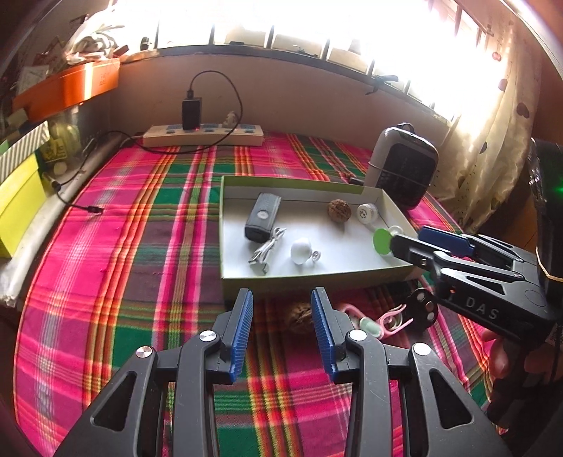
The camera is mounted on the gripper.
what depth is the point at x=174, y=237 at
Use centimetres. About 21.4 cm.
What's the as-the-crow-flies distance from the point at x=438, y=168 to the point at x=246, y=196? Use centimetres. About 77.5 cm.
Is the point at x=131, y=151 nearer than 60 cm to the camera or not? Yes.
